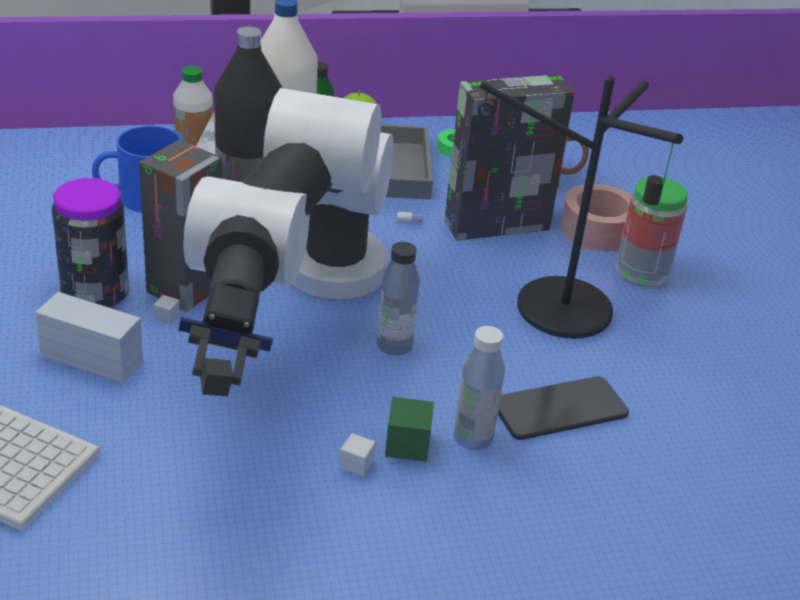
lens-to-plug at (x=408, y=217) distance (meters): 1.74
the box at (x=167, y=219) depth from viewpoint (meters): 1.47
the jar at (x=652, y=235) z-depth (meters): 1.61
the bottle at (x=480, y=391)–the box at (x=167, y=219) distance (meters): 0.45
camera depth of the bottle at (x=480, y=391) (meters): 1.32
